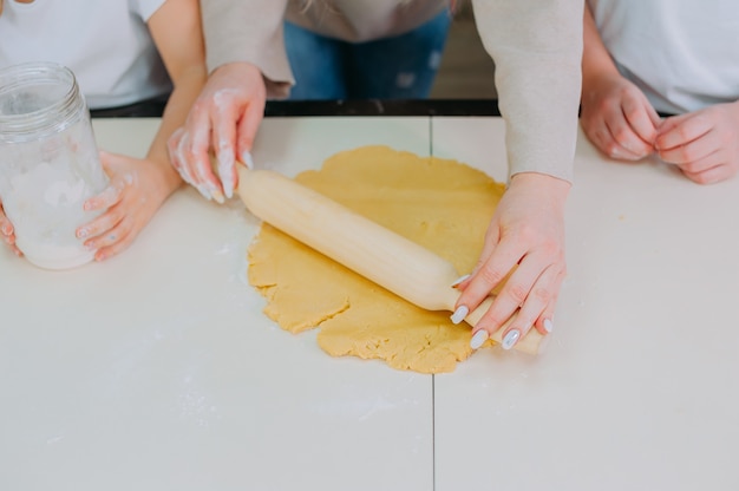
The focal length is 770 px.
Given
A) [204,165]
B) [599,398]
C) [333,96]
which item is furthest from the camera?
[333,96]

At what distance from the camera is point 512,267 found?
861 mm

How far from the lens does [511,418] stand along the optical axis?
792mm

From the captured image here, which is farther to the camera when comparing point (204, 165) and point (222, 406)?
point (204, 165)

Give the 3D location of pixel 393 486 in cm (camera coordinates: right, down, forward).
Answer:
(2, 23, 74)

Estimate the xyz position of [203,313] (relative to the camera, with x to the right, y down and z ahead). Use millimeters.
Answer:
(-199, 81, 918)

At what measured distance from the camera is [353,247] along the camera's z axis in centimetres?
91

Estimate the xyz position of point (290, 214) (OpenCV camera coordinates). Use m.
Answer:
(-0.10, -0.04, 0.96)

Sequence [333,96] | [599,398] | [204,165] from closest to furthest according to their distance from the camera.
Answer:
[599,398]
[204,165]
[333,96]

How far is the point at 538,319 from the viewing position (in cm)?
83

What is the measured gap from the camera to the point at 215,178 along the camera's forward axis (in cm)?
104

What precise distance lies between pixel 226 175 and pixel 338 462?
44 centimetres

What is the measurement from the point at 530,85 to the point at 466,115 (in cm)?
29

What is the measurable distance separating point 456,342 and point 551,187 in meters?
0.23

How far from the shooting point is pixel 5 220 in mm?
954

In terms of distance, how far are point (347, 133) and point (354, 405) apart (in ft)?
1.67

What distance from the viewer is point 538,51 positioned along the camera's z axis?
3.05 ft

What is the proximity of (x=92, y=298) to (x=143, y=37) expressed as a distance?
1.60 feet

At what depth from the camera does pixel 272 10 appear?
1.14 m

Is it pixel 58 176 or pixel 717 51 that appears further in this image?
pixel 717 51

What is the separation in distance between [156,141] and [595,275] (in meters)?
0.65

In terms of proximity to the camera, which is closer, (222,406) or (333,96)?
(222,406)

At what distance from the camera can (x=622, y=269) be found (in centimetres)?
95
